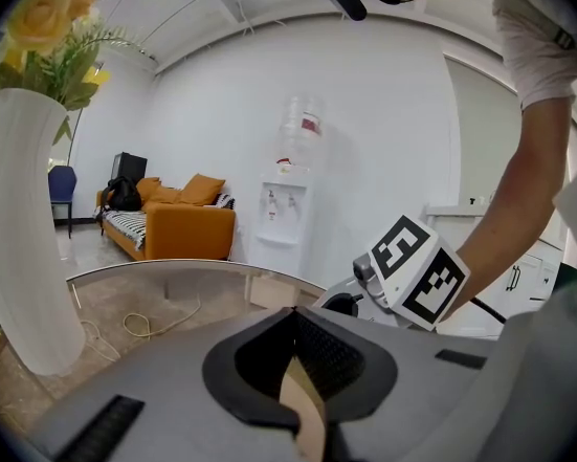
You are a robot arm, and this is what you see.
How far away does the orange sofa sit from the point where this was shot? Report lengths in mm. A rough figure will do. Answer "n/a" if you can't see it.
approximately 782 mm

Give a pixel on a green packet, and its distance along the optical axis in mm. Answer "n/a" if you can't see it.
n/a

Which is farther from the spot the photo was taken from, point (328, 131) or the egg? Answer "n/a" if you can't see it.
n/a

